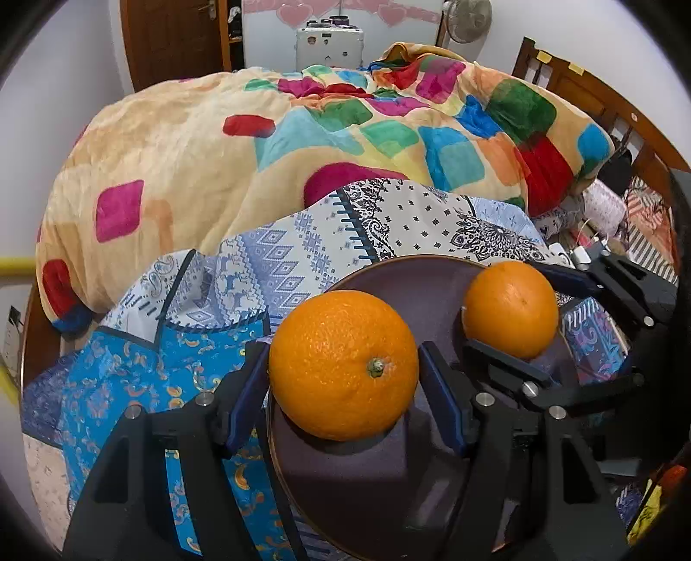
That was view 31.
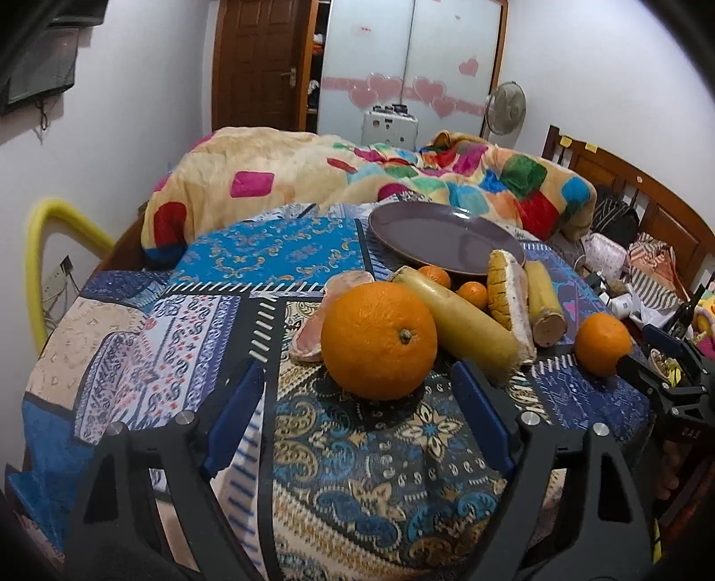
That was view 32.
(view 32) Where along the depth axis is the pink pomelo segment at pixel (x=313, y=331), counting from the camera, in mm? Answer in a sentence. Its depth is about 182 mm.
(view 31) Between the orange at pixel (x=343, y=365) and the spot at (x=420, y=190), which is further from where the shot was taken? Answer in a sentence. The spot at (x=420, y=190) is the more distant one.
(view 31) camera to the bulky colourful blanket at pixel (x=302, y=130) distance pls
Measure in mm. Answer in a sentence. It's 302 mm away.
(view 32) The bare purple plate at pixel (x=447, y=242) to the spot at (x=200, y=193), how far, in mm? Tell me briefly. ~537 mm
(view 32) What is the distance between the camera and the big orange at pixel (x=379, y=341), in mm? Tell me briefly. 129 mm, roughly.
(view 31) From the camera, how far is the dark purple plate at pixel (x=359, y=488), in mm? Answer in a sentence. The dark purple plate at pixel (x=359, y=488) sits about 105 mm away.
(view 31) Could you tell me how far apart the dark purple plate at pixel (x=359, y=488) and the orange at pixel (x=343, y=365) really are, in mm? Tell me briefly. 81 mm
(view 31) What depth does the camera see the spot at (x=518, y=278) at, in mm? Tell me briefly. Estimated at 126 mm.
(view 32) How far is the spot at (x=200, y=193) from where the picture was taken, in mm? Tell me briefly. Somewhere near 529 mm.
